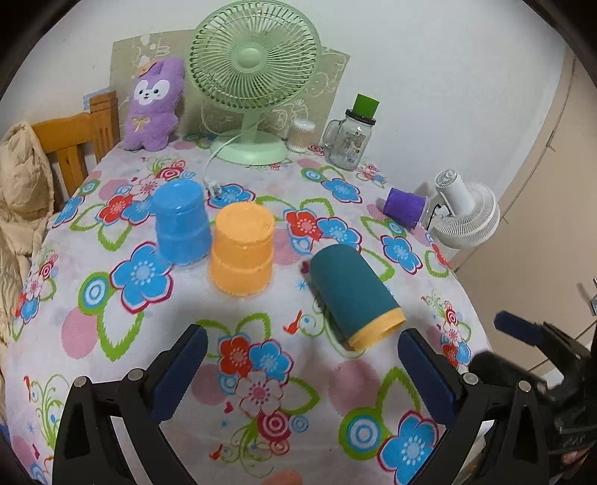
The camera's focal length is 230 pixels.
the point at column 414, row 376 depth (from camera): 88 millimeters
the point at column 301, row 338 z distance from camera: 221 millimeters
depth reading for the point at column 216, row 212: 306 millimeters
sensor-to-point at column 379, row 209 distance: 431 millimeters
